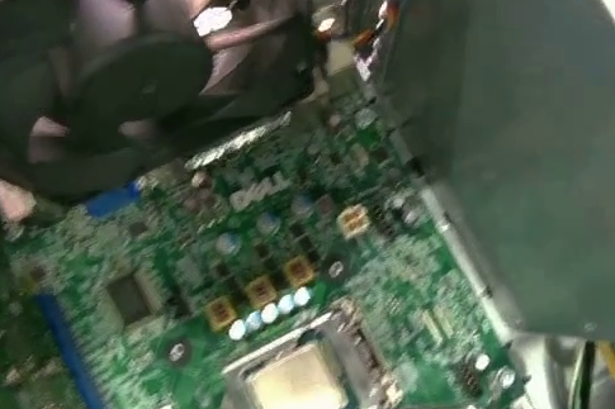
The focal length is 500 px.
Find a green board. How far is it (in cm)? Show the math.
Pixel: (204, 233)
Edges: (105, 403), (440, 233)
Apparent size = sqrt((440 - 105)^2 + (403 - 233)^2) = 376 px
Real size: about 16.0 cm
Distance = focal length * real size / apparent size = 500 * 16.0 / 376 = 21.3 cm
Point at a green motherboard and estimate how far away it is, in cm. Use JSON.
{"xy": [275, 294], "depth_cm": 21.4}
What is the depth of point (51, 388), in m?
0.178
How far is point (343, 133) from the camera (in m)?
0.232
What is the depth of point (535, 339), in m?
0.233
